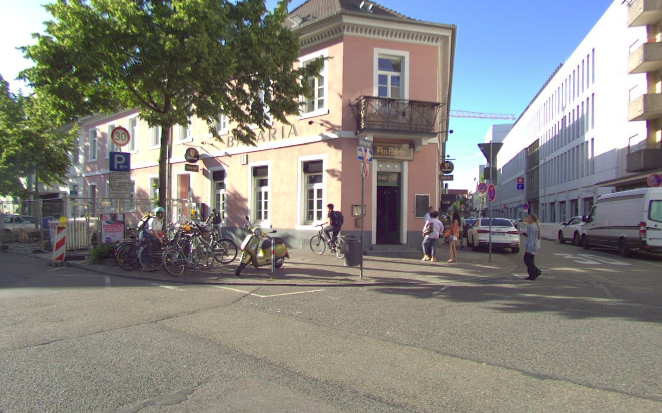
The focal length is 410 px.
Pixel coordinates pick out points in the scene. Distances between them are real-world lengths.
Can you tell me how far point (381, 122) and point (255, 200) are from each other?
6725mm

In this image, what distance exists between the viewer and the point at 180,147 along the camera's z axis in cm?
2161

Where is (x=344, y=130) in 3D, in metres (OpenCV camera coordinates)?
(0.47, -2.68, 15.00)

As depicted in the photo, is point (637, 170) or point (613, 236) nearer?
point (613, 236)

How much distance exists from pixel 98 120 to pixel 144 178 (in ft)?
27.3

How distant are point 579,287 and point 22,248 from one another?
1980 cm

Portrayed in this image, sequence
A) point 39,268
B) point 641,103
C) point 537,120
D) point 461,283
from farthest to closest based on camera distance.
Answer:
point 537,120
point 641,103
point 39,268
point 461,283

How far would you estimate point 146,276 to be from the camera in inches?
389

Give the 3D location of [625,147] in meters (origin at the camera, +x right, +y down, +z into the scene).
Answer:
(19.32, -3.81, 28.26)

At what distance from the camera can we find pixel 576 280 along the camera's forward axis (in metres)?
10.3

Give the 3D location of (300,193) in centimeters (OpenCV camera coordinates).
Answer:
(-122, -47, 1616)

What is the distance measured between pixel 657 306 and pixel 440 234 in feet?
22.0

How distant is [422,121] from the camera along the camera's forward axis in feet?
49.5

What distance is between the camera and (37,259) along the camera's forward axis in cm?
1328

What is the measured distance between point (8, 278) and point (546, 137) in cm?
5141

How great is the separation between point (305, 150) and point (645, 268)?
11.6m

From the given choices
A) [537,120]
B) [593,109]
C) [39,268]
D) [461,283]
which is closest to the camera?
[461,283]

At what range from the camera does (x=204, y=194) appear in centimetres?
2013

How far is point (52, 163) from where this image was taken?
2094cm

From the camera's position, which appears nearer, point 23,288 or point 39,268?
point 23,288

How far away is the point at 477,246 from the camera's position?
17.9m

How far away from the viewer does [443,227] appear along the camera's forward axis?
45.0ft

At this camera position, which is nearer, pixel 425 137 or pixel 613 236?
pixel 425 137
